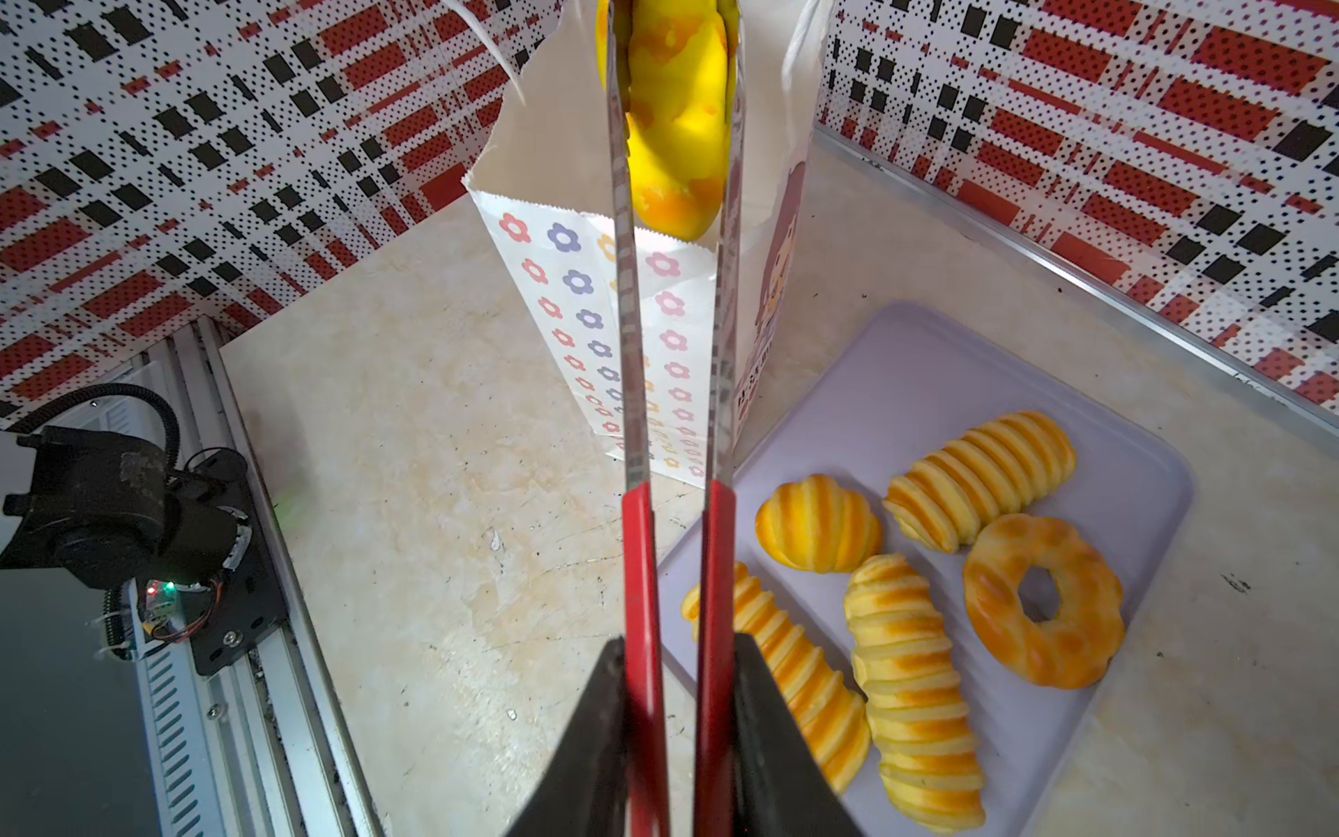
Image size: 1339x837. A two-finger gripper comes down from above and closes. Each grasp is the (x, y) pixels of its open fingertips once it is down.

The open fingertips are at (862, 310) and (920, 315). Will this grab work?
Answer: No

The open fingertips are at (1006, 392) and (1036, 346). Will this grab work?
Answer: Yes

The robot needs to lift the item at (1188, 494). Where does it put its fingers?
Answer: [[986, 379], [1011, 333]]

